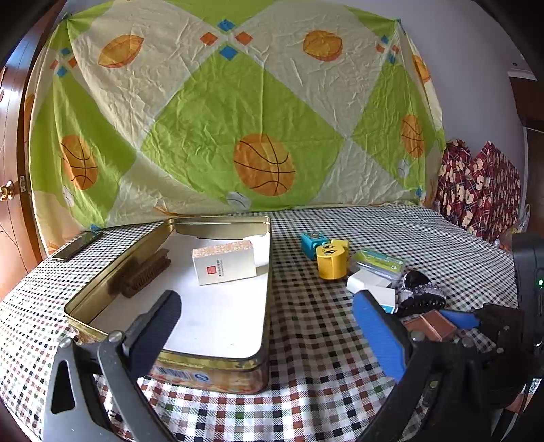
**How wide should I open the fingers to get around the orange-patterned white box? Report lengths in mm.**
48

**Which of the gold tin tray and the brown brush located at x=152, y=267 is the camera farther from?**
brown brush

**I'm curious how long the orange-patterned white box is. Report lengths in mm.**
75

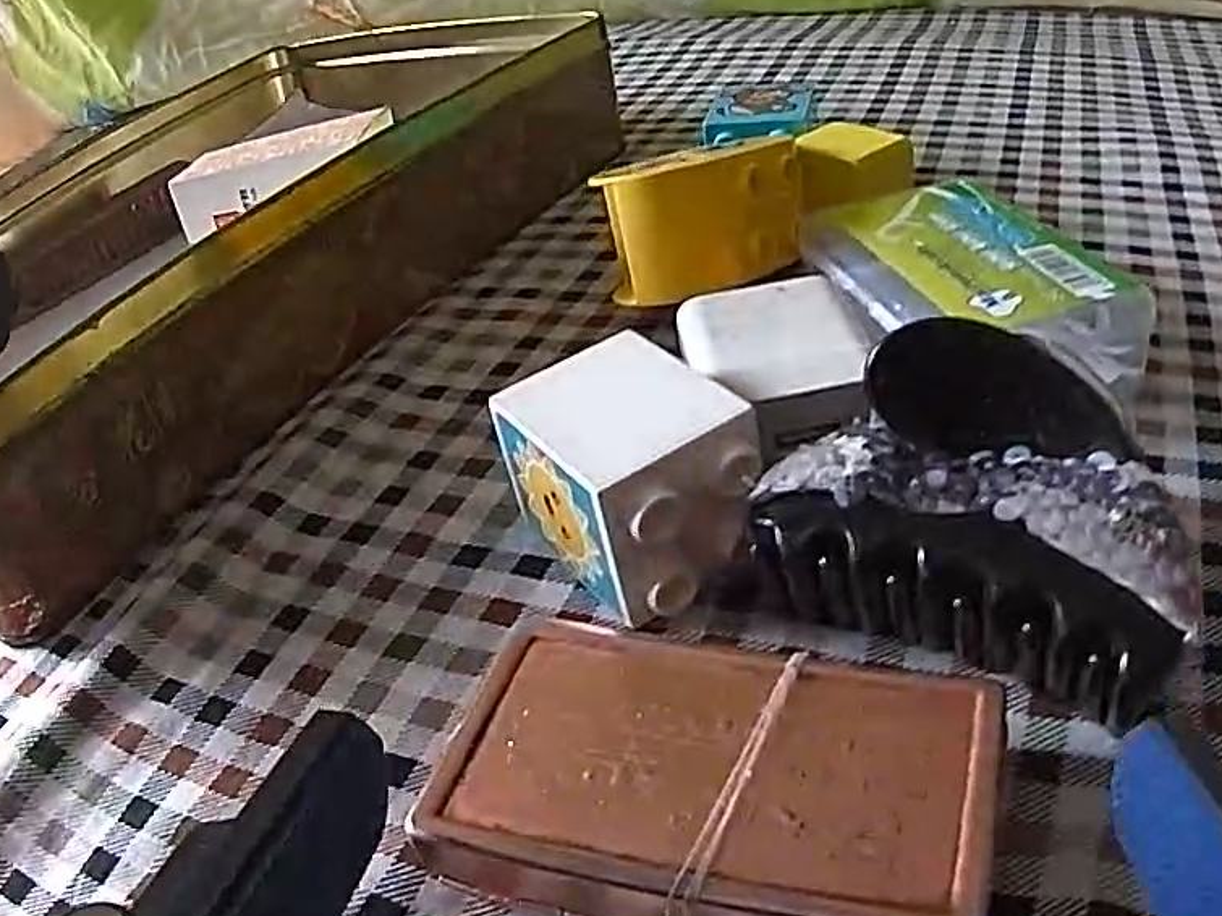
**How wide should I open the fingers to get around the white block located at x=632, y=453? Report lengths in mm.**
41

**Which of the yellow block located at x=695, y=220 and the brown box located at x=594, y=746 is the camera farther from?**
yellow block

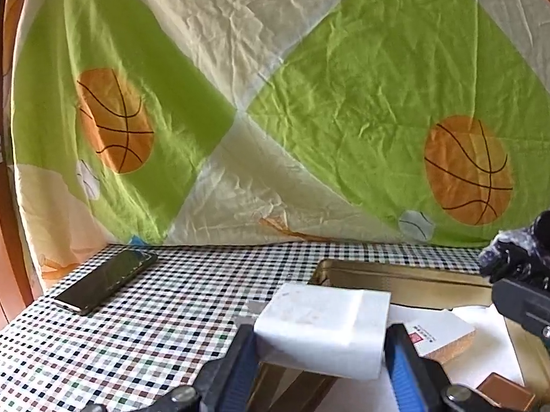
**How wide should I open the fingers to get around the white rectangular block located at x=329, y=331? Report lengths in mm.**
46

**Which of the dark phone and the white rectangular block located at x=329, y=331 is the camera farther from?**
dark phone

